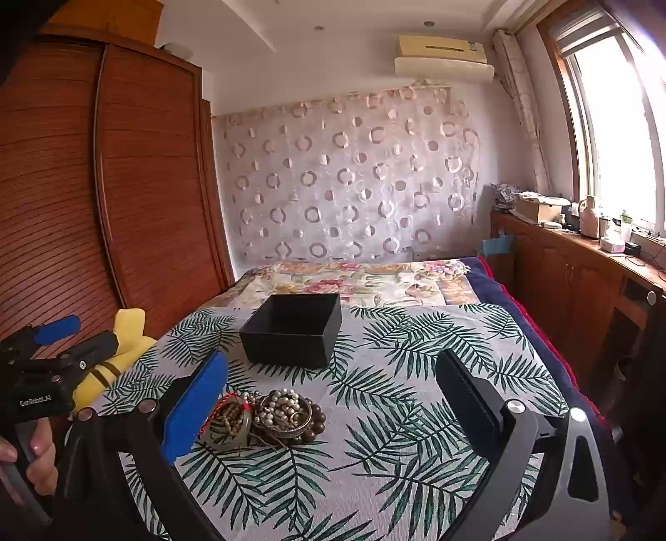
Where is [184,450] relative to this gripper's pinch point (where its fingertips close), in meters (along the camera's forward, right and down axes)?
(-0.066, -0.053, 0.023)

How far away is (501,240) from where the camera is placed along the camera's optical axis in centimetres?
159.4

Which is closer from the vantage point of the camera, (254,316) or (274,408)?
(274,408)

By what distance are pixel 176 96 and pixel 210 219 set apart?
771mm

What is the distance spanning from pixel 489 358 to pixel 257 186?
230.5cm

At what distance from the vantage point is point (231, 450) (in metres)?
0.22

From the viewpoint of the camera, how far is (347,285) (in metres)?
1.34

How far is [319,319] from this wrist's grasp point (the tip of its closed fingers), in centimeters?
31.5

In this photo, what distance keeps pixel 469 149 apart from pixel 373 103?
0.91m

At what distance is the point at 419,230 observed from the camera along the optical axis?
210.7cm

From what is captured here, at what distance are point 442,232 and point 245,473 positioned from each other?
87.63 inches

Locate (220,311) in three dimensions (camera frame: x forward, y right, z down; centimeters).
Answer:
(55.1, -25.6, 7.0)

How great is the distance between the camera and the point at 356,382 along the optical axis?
310 millimetres

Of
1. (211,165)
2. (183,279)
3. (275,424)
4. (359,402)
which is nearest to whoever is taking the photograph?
(275,424)

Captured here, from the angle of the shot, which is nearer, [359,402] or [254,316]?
[359,402]

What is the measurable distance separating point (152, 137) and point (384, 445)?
135.2 cm

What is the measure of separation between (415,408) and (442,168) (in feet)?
6.93

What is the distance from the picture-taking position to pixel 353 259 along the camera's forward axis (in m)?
2.30

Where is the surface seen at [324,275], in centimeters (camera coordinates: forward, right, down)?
(150.0, -4.6, -2.8)

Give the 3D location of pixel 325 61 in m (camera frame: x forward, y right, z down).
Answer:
(1.665, -0.056, -1.951)

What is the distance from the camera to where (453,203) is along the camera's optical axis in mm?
1951

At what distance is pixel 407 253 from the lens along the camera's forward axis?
220.4 centimetres

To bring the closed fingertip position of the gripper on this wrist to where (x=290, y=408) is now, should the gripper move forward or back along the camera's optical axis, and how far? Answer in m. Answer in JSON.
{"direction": "forward", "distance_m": 0.128}

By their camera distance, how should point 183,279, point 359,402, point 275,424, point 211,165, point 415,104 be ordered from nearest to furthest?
point 275,424
point 359,402
point 183,279
point 415,104
point 211,165

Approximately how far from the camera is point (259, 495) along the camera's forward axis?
0.17 meters

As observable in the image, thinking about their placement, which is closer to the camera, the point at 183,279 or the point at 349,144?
the point at 183,279

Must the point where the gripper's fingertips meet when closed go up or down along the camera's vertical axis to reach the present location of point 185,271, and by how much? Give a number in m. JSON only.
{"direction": "up", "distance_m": 0.083}
